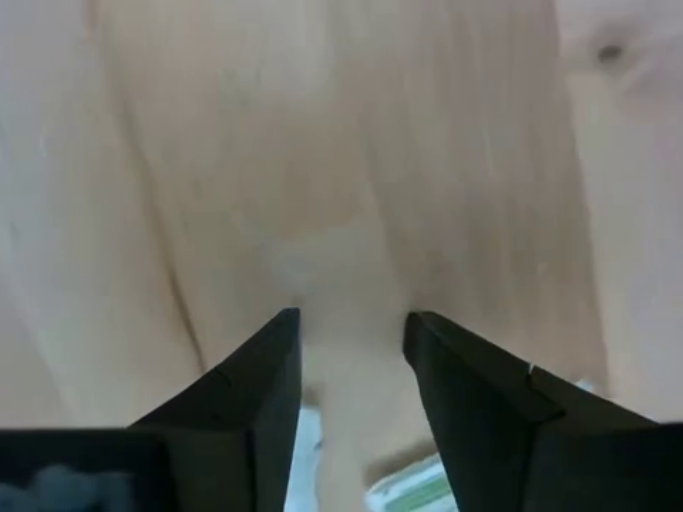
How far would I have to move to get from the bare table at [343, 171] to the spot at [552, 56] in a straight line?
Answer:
Estimated: 4.8 centimeters.
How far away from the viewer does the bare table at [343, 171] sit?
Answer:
9.8 centimeters or so.
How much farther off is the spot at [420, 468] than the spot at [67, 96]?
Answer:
It's 2.7 centimeters deeper.
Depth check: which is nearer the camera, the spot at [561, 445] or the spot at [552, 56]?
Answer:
The spot at [561, 445] sits closer.
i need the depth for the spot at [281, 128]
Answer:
The depth is 9.5 centimeters.
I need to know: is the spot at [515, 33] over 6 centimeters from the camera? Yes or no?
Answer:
Yes.
